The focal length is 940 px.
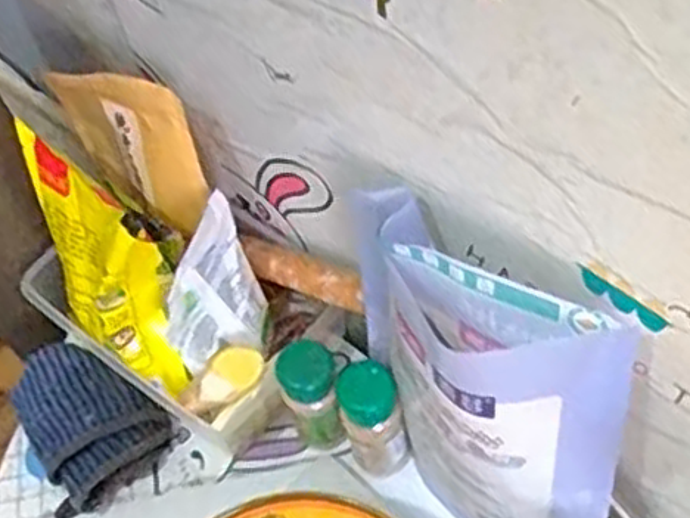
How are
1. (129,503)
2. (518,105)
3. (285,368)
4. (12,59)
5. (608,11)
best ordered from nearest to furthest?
(608,11) < (518,105) < (285,368) < (129,503) < (12,59)

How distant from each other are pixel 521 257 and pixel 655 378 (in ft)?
0.287

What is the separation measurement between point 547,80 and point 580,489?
0.801 ft

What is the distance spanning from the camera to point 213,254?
61.2 centimetres

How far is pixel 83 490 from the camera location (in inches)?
26.02

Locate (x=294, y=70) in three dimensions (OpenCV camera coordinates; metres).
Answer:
(-0.027, -0.102, 0.507)

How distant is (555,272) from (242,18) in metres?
0.215

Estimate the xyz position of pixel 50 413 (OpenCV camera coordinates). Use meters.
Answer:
(-0.204, 0.107, 0.671)

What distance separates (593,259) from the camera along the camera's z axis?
417mm

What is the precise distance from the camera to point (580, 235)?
412mm

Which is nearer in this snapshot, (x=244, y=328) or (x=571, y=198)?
(x=571, y=198)

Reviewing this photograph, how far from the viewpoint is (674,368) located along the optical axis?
0.434 m

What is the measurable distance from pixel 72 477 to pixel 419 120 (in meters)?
0.382

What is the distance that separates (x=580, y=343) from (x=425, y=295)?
3.34 inches

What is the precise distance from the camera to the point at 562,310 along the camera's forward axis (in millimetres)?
411

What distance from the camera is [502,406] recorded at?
44.2cm

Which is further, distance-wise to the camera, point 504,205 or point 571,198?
point 504,205

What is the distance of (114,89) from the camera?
2.094 ft

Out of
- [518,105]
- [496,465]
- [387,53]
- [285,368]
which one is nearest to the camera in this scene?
[518,105]

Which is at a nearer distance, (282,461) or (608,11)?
(608,11)

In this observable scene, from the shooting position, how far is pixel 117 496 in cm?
66.8

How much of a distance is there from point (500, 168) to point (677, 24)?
14.0cm

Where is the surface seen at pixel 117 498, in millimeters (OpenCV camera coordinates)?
(-157, 165, 668)
